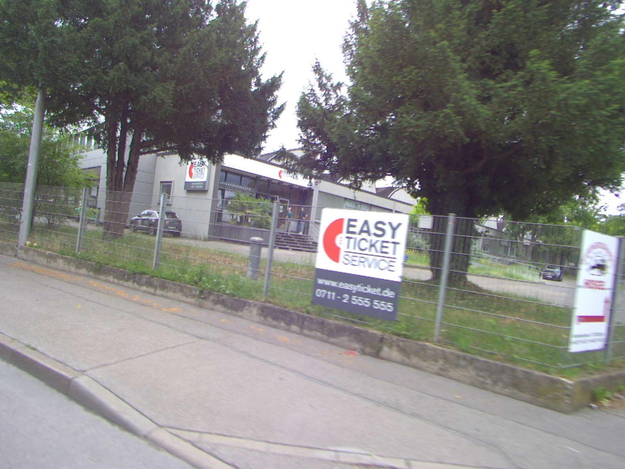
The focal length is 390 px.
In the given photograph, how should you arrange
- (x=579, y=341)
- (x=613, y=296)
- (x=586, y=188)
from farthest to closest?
1. (x=586, y=188)
2. (x=613, y=296)
3. (x=579, y=341)

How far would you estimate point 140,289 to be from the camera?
677 cm

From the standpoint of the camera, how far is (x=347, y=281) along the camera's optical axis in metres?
5.18

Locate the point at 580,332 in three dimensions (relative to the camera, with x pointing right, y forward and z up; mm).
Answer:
(2879, 4283, -1012)

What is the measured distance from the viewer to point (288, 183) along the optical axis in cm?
2705

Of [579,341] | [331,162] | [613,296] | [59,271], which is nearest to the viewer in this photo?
[579,341]

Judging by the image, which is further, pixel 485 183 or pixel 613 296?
pixel 485 183

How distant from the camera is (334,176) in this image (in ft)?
35.9

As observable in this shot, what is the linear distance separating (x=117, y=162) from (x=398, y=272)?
9.29 metres

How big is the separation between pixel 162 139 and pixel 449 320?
9636 mm

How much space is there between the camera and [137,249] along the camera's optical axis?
344 inches

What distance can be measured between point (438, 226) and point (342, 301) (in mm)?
5071

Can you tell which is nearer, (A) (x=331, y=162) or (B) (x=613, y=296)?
(B) (x=613, y=296)

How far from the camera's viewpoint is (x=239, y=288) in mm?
6085

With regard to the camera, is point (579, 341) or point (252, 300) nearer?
point (579, 341)

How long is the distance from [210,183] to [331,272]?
19.2 meters

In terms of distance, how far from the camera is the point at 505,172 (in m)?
8.83

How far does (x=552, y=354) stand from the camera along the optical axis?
4.85 metres

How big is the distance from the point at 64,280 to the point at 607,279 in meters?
8.53

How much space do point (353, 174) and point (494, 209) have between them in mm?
3883

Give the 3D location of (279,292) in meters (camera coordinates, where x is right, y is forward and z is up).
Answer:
(-0.53, 6.19, -0.90)

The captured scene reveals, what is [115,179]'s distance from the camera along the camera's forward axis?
10725mm

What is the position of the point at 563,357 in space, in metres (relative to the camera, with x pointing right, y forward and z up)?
(2.84, 4.51, -1.35)
